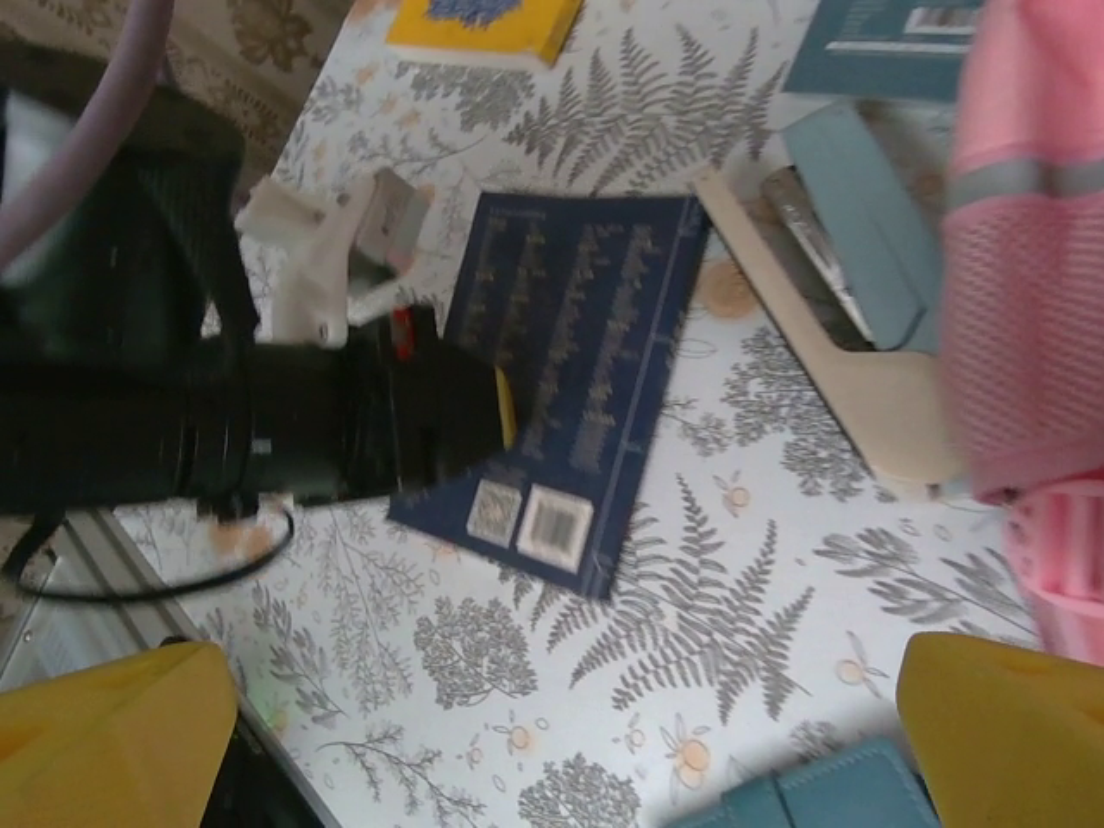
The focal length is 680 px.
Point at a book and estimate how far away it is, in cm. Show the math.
Location: (573, 285)
Endpoints: (496, 560), (602, 199)
Size in the image = √((602 - 496)² + (560 - 199)²) = 376 px
Real size ≈ 18.3 cm
Distance = focal length × real size / size in the image = 680 × 18.3 / 376 = 33.1 cm
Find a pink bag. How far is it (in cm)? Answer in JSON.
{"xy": [1022, 352], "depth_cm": 17.7}
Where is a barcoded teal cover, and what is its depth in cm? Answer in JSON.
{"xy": [899, 50], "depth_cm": 26.1}
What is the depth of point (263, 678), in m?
0.393
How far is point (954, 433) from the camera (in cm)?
18.8
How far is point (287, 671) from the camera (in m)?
0.383
